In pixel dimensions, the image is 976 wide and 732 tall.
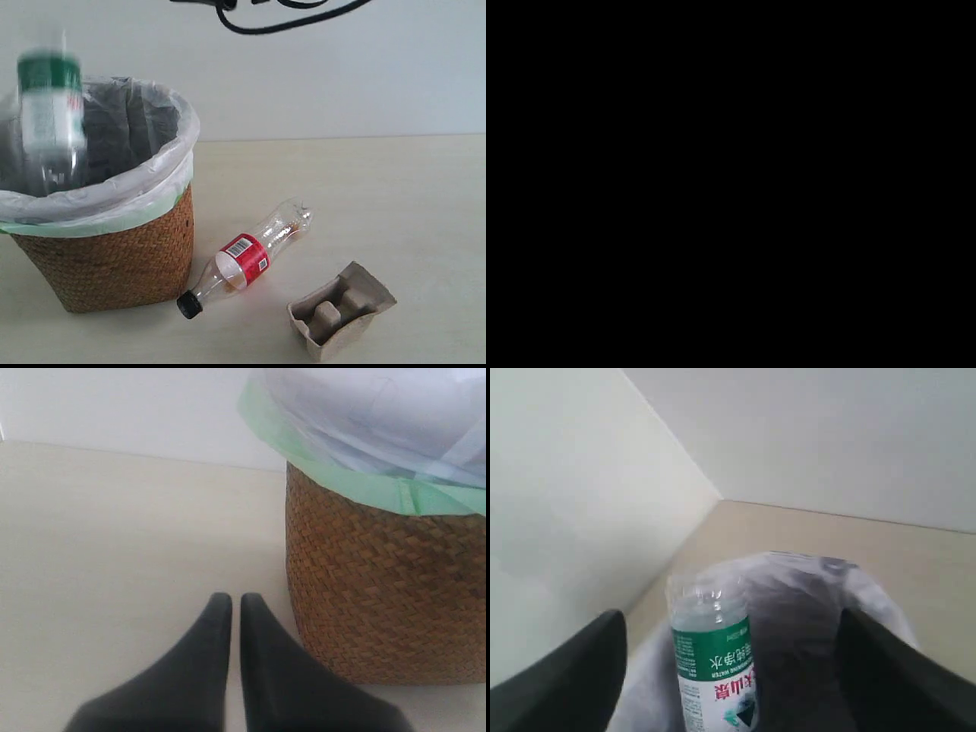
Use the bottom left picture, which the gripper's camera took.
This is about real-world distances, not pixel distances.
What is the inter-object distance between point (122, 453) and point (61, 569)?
12.64 inches

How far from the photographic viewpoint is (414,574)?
213 mm

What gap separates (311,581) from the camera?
28.6cm

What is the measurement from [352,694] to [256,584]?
34.1 cm

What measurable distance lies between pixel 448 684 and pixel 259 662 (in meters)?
0.30

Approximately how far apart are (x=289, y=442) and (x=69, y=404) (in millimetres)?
539

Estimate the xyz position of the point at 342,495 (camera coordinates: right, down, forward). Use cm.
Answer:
(5.5, -2.1, 20.7)

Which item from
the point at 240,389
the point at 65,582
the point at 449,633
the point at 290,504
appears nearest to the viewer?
the point at 449,633

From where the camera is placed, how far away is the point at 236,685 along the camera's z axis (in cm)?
27.8

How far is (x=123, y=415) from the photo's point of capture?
0.63 meters

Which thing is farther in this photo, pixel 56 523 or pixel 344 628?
pixel 56 523

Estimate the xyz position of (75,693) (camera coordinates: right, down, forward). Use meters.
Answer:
(-0.126, 0.122, 0.286)

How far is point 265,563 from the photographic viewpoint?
0.43 m

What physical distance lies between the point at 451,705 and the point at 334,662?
0.329 feet

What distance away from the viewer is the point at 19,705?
0.28 meters

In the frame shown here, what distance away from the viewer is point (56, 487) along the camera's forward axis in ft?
1.82

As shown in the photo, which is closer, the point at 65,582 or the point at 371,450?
the point at 371,450

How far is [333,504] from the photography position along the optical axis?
0.23 metres

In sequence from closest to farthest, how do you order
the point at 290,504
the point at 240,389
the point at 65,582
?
the point at 290,504
the point at 65,582
the point at 240,389

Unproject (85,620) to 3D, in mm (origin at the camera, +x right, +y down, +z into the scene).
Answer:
(-144, 81, 347)

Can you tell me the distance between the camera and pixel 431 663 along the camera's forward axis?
0.27m

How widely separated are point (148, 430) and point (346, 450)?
50.6 cm

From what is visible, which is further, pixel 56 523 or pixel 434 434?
pixel 56 523
